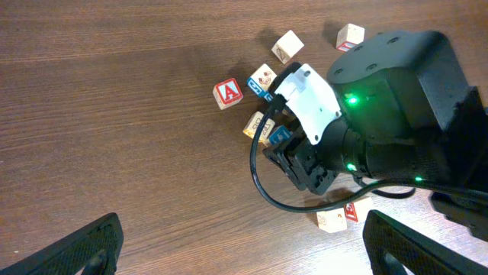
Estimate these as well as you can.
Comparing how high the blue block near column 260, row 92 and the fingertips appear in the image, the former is higher.
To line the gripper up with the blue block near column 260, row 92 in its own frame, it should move 2 cm to the right and 3 cm down.
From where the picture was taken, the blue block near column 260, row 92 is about 36 cm away.
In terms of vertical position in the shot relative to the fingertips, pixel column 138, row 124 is further up.
